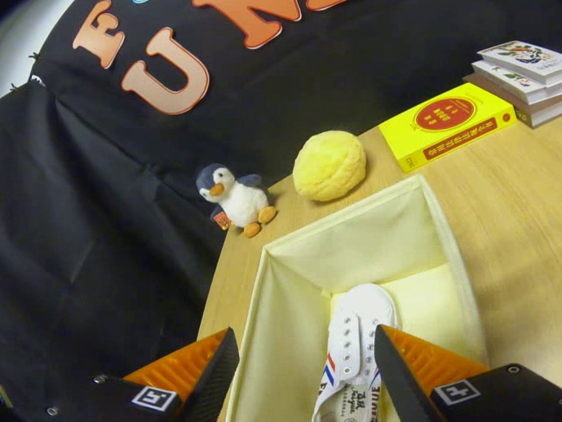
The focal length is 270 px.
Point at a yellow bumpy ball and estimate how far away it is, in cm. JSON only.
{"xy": [331, 157], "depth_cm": 49.8}
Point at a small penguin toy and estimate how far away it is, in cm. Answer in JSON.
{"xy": [241, 199], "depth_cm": 66.1}
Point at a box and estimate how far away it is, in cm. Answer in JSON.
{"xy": [382, 242], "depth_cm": 27.6}
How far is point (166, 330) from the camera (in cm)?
82.0
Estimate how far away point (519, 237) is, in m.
0.261
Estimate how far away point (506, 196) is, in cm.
31.1
